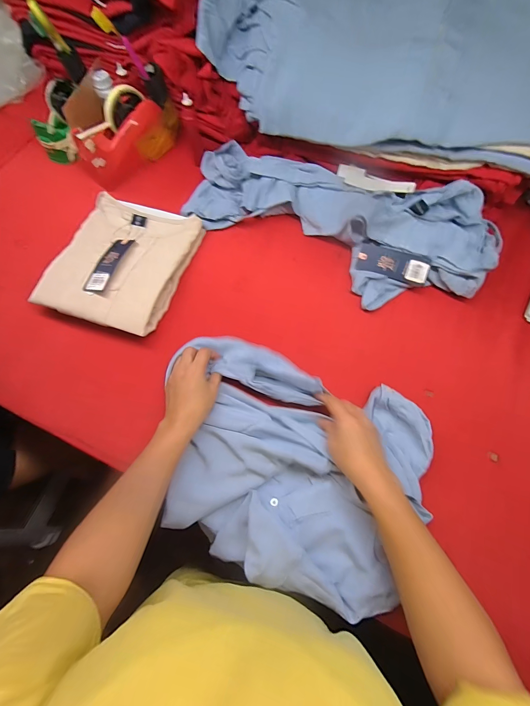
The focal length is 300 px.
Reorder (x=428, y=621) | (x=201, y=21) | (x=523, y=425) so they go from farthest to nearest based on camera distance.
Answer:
(x=201, y=21) > (x=523, y=425) > (x=428, y=621)

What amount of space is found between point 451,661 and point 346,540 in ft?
0.45

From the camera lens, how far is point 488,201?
0.55 metres

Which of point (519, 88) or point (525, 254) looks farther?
point (525, 254)

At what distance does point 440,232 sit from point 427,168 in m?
0.14

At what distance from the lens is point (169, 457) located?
0.39 metres

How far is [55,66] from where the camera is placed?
2.307 feet

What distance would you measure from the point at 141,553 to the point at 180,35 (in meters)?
0.83

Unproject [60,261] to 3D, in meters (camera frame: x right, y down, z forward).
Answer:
(-0.357, -0.160, 0.525)

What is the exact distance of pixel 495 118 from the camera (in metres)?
0.46

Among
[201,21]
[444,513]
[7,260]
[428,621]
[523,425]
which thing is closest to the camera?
[428,621]

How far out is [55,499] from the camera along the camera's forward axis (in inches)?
40.69

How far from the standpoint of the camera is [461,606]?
0.29 m

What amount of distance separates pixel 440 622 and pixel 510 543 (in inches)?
8.01

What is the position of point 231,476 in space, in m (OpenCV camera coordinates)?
(-0.048, 0.175, 0.426)

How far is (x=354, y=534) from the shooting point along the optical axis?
1.266ft

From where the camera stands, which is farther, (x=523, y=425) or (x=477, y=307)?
(x=477, y=307)

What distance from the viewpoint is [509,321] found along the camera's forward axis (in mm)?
522

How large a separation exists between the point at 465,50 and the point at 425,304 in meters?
0.39

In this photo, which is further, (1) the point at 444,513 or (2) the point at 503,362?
(2) the point at 503,362

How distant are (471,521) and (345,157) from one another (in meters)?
0.67

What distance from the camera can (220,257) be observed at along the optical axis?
1.834 ft

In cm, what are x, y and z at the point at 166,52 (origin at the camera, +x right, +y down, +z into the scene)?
(-19.3, -58.8, 58.7)
